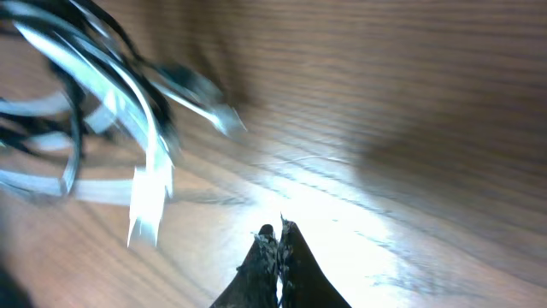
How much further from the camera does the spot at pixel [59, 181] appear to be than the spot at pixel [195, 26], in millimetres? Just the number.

78

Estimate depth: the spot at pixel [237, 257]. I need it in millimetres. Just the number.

167

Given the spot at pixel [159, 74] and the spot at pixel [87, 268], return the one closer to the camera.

spot at pixel [159, 74]

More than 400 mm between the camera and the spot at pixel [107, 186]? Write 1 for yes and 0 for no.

0

